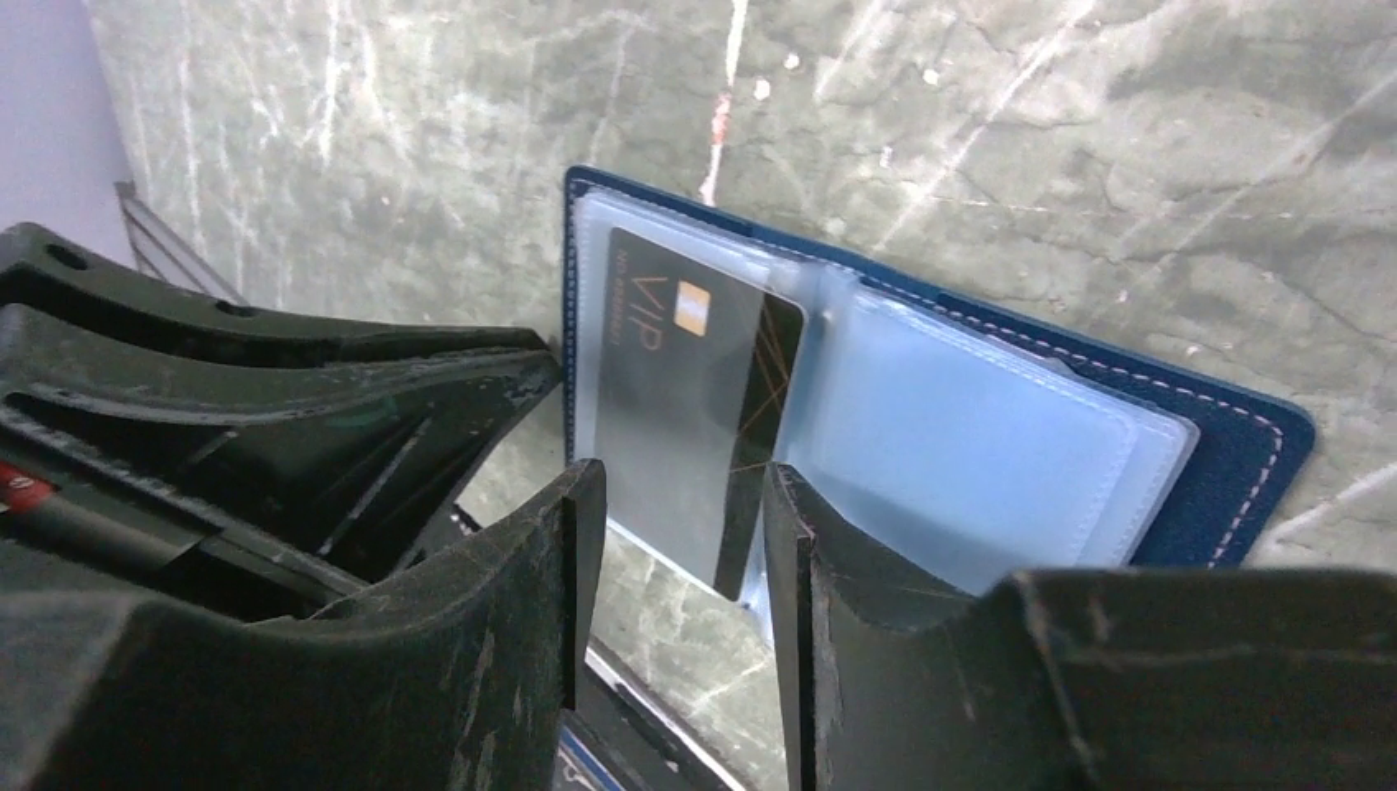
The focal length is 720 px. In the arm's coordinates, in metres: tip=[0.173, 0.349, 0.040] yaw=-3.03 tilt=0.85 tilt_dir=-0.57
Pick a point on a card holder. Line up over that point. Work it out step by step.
Card holder: at (1167, 411)
Spot straight below the gripper: (746, 449)
Error right in the picture ≈ 0.078 m
Error up in the picture ≈ 0.029 m
Picture right, in the arm's axes = (cos(yaw), sin(yaw)) = (cos(-3.03), sin(-3.03)) = (-0.994, -0.111)
Picture up, in the arm's axes = (-sin(yaw), cos(yaw)) = (0.111, -0.994)
Move = error right × picture right + error up × picture up = 0.078 × (-0.994, -0.111) + 0.029 × (0.111, -0.994) = (-0.074, -0.037) m
Goal = tip + move = (0.173, 0.349) + (-0.074, -0.037) = (0.099, 0.312) m
Length of the move = √((-0.074)² + (-0.037)²) = 0.083 m
Lined up before moving (within 0.02 m)? 0.083 ≥ 0.02, so no
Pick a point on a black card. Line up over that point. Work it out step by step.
Black card: at (700, 341)
Spot straight below the gripper: (746, 449)
Error right in the picture ≈ -0.012 m
Error up in the picture ≈ 0.024 m
Picture right, in the arm's axes = (cos(yaw), sin(yaw)) = (cos(-3.03), sin(-3.03)) = (-0.994, -0.111)
Picture up, in the arm's axes = (-sin(yaw), cos(yaw)) = (0.111, -0.994)
Move = error right × picture right + error up × picture up = -0.012 × (-0.994, -0.111) + 0.024 × (0.111, -0.994) = (0.015, -0.023) m
Goal = tip + move = (0.173, 0.349) + (0.015, -0.023) = (0.188, 0.326) m
Length of the move = √(0.015² + (-0.023)²) = 0.027 m
Lined up before moving (within 0.02 m)? 0.027 ≥ 0.02, so no
